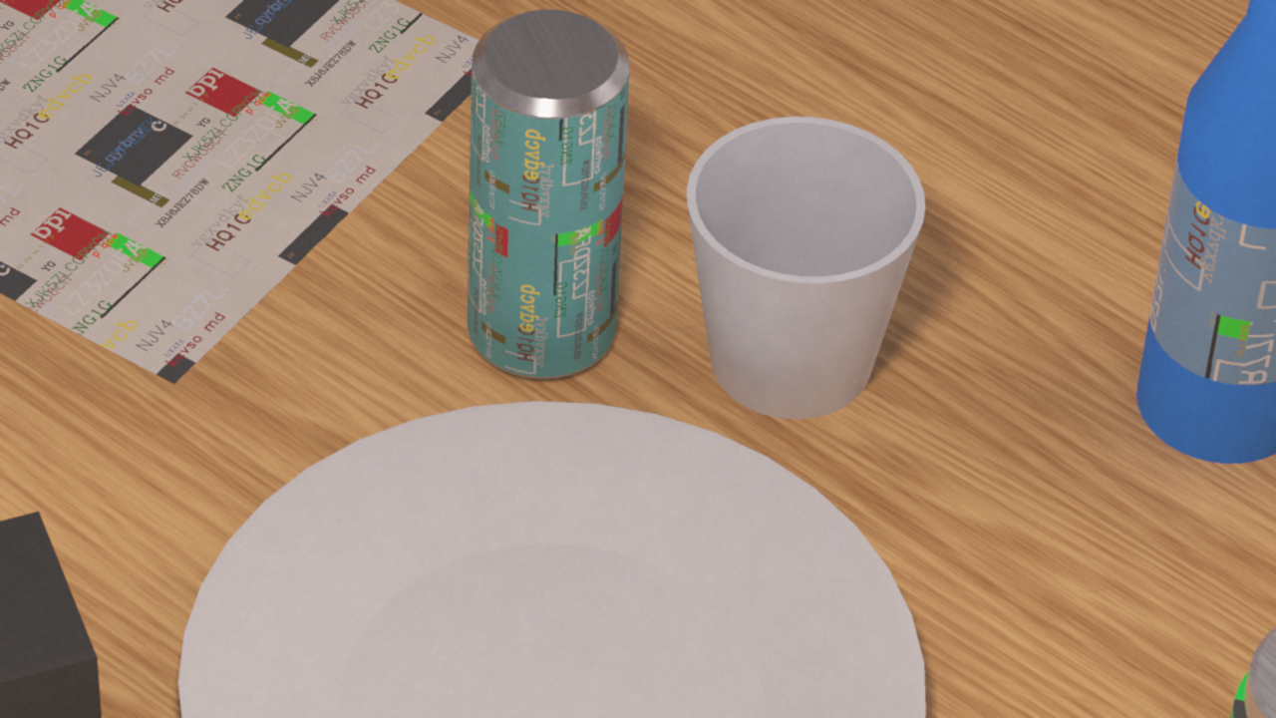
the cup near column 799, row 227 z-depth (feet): 5.2
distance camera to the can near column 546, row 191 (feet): 4.9
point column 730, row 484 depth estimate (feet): 5.0
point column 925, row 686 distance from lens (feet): 4.9
